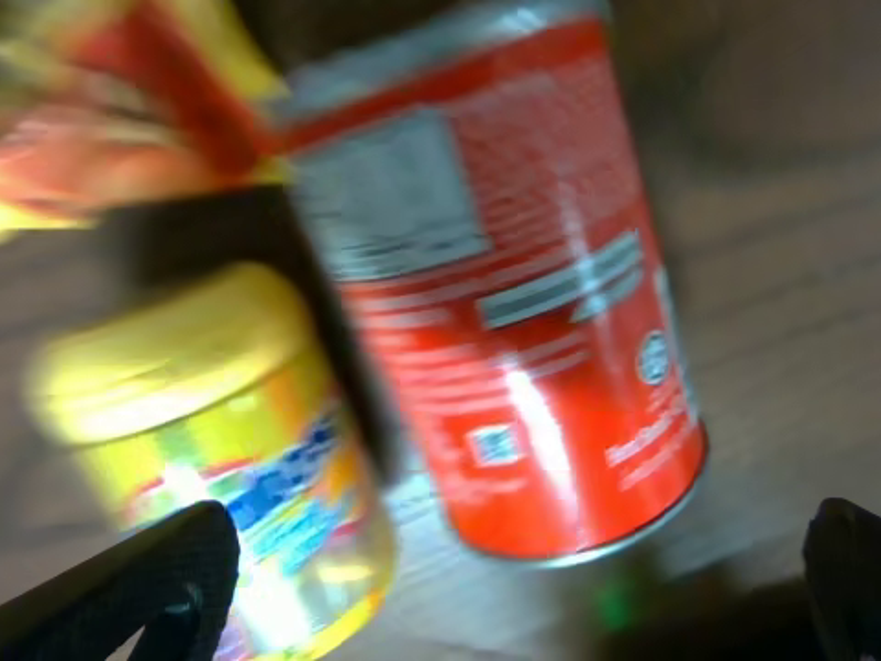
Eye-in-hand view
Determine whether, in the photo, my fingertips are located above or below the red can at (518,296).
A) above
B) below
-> B)
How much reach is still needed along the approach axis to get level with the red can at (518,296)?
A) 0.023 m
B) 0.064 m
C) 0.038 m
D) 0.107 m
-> A)
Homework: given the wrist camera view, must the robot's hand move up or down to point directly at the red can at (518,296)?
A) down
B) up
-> B)
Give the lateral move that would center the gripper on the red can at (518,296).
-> Right 0.001 m.
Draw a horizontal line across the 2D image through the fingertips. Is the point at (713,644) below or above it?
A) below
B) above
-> A)
